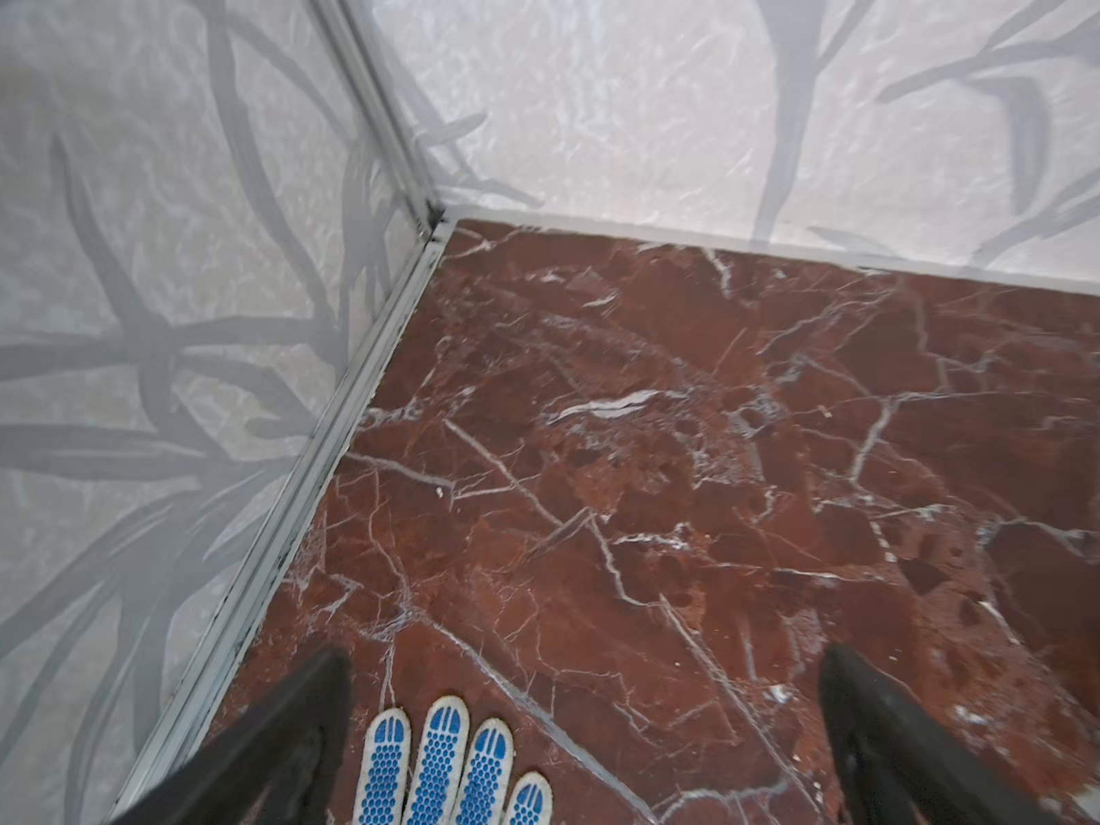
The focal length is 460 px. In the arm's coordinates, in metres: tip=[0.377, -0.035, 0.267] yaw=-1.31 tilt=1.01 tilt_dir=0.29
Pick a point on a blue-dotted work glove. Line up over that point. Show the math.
Blue-dotted work glove: at (447, 764)
Going straight down, the gripper lands at: (607, 695)
Error right in the image: about -0.101 m
Error up in the image: about -0.035 m
Image right, in the arm's axes = (cos(yaw), sin(yaw)) = (cos(-1.31), sin(-1.31)) = (0.258, -0.966)
Image up, in the arm's axes = (-sin(yaw), cos(yaw)) = (0.966, 0.258)
Move = error right * image right + error up * image up = -0.101 * (0.258, -0.966) + (-0.035) * (0.966, 0.258) = (-0.060, 0.089) m
Target = tip + move = (0.377, -0.035) + (-0.060, 0.089) = (0.317, 0.054) m
Length of the move = sqrt((-0.060)^2 + 0.089^2) = 0.107 m
Lined up already (within 0.02 m)? 0.107 >= 0.02, so no
